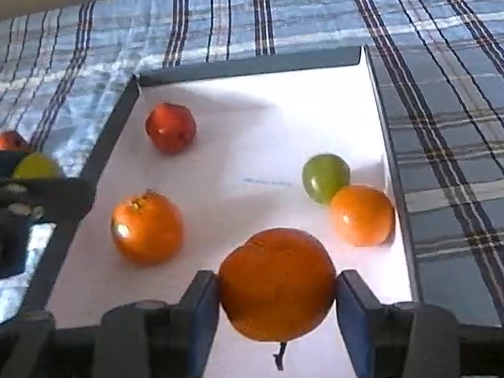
Prompt: in the frame, does the tray near (266, 98) sit left or right of the red fruit near (171, 128)?
Response: right

Prompt: Up or down in the image: which way must the orange near (277, 283) move to reach the red fruit near (171, 128)?
Response: up

Prompt: Keeping the red fruit near (171, 128) where it is, which way must the small green fruit near (323, 177) be moved to reach it, right or left?
Response: left

Prompt: If the robot picked up the red fruit near (171, 128) and set it down at the orange near (277, 283), would the object move farther from the camera or closer to the camera?
Response: closer

Prompt: Someone wants to drag the orange near (277, 283) to the red fruit near (171, 128). Do they drag it right or left in the picture?
Response: left

Prompt: Taking the orange near (277, 283) as the reference, is the tray near (266, 98) closer or farther from the camera's point of view?
Response: farther

